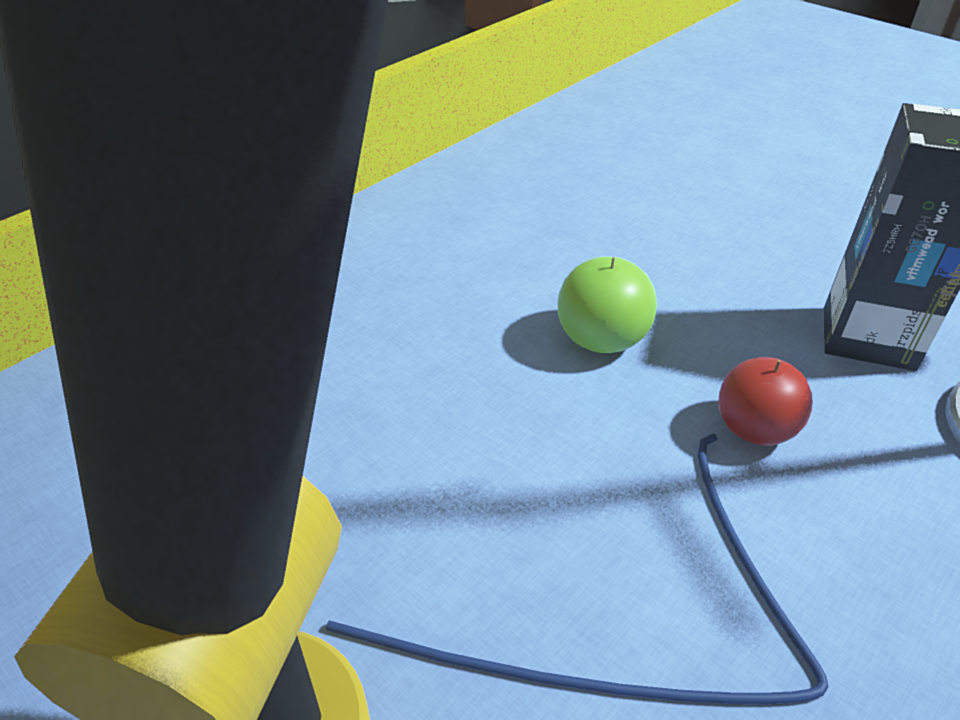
What's the extra depth of the box at (902, 247) beyond pixel (486, 654)? Give it in m.
Answer:
0.112 m
How far does pixel (209, 698) lie from the point of view of this shot? Give it in m.
Answer:
0.262 m
What distance separates pixel (924, 21) from the camera? Give it in m.
Answer:
2.684 m
how far pixel (486, 654) from the box at (902, 247)
Give it in m.
Answer:
0.414 m
Pixel (235, 616) is how far from the camera? Give it in m.
Answer:
0.268 m
Is pixel (215, 471) more remote from the camera than pixel (409, 642)?
Answer:
No
